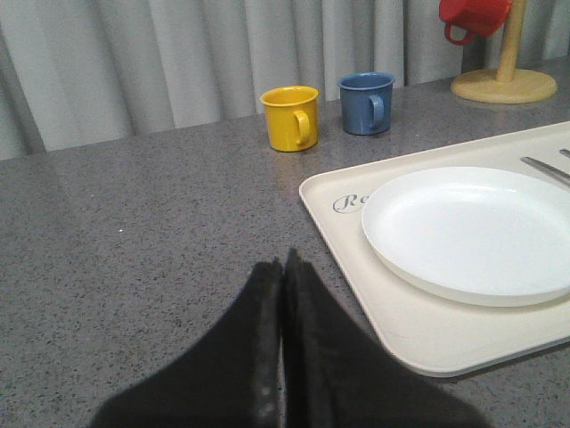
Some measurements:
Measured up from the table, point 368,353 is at 17.6cm.
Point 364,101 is 5.0cm above the table.
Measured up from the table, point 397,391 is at 18.1cm.
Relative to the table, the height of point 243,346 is 17.9cm.
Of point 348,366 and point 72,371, point 348,366 is higher.
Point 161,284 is 0.0cm above the table.
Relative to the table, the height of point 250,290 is 16.9cm.
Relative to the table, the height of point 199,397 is 18.6cm.
